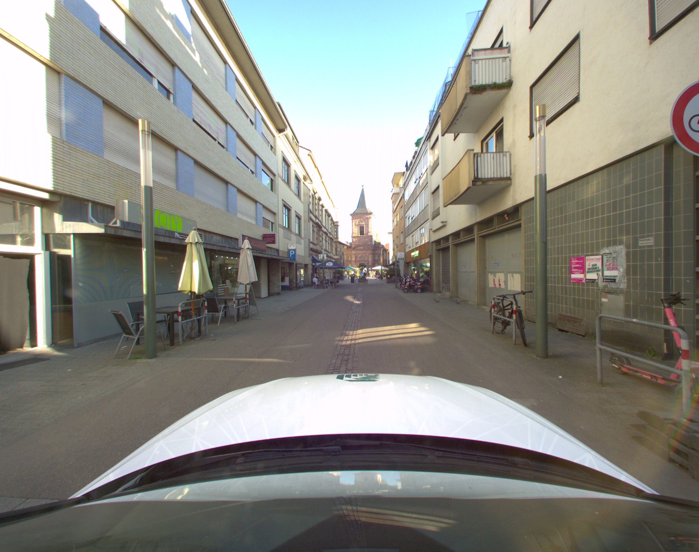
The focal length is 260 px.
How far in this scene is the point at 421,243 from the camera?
2299 cm

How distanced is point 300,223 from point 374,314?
19.3 m

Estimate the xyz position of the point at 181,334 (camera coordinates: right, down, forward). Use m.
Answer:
(-3.81, 1.32, 5.77)

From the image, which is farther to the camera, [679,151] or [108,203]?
[108,203]

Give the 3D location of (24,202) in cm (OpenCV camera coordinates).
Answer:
(-661, -142, 523)

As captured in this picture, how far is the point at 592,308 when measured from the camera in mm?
5779

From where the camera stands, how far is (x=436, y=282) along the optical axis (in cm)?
1889

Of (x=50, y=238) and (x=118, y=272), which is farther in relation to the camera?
(x=118, y=272)

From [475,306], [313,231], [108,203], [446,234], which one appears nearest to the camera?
[108,203]

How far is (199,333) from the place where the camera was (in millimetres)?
6841

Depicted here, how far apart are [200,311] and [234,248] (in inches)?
271

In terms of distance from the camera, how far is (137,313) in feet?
19.2

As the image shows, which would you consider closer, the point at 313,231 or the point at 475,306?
the point at 475,306

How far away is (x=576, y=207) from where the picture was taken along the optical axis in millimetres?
6147

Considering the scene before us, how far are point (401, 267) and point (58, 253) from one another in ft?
111

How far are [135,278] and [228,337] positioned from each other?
10.9 feet

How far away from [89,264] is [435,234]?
17105 mm

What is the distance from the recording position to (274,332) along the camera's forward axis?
7.05 meters

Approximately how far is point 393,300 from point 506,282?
21.3ft

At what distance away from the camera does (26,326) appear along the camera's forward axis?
5.43 m

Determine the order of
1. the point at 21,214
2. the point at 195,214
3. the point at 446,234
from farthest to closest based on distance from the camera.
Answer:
the point at 446,234 > the point at 195,214 > the point at 21,214

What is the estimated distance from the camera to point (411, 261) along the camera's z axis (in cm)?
3080

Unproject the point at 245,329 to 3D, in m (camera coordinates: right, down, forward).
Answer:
(-3.09, 1.54, 7.45)
